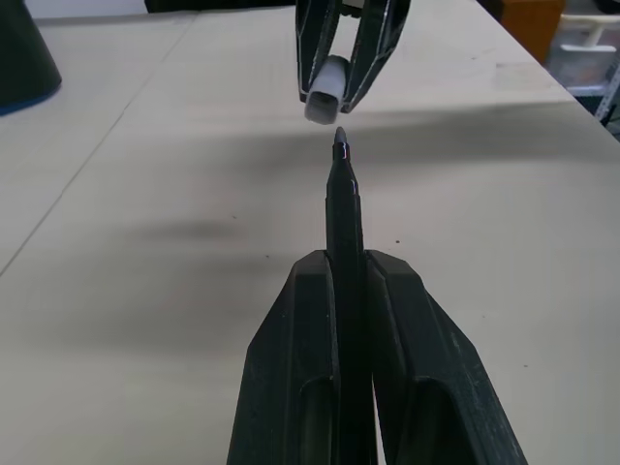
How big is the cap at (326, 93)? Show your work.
Real span ≈ 2.3 cm
Endpoints: (317, 122), (339, 57)
Span in the image = √((339 − 317)² + (122 − 57)²) = 69 px
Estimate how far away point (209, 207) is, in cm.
23.8
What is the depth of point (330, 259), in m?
0.091
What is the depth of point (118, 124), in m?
0.332
